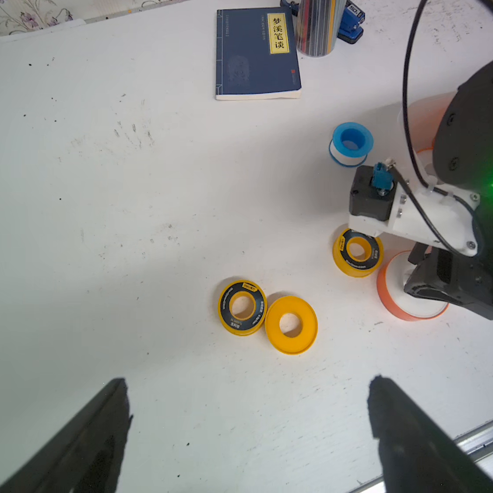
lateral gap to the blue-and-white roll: 13 centimetres to the right
